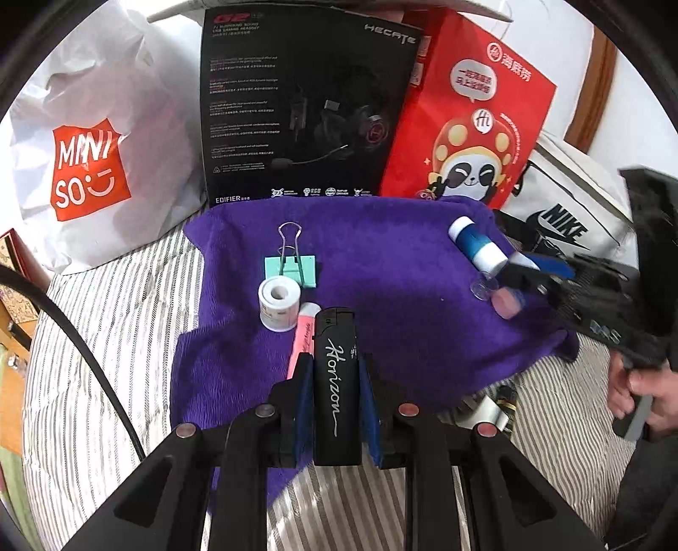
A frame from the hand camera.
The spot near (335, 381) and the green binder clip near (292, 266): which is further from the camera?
the green binder clip
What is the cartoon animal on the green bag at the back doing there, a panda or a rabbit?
The bag with the cartoon animal is red, not green, and the animal looks like a panda.
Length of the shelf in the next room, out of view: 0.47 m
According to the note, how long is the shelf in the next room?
The shelf is noted as 0.47 m long.
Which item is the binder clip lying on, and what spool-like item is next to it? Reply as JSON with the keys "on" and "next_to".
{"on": "purple cloth", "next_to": "white roll"}
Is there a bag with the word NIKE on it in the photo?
Yes, there is.
